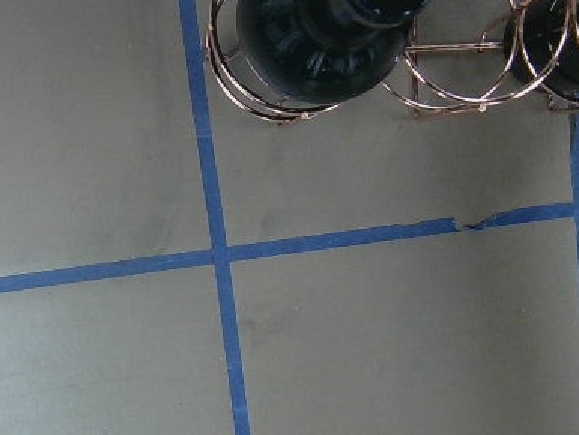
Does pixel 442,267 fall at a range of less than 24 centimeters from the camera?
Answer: nope
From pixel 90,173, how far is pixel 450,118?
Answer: Close to 23.1 centimeters.
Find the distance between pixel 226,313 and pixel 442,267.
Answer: Looks like 14.5 centimeters.
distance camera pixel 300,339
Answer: Maybe 45.6 centimeters.
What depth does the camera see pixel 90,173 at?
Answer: About 43.2 centimeters from the camera.
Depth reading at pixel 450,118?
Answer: Its depth is about 45.7 centimeters.
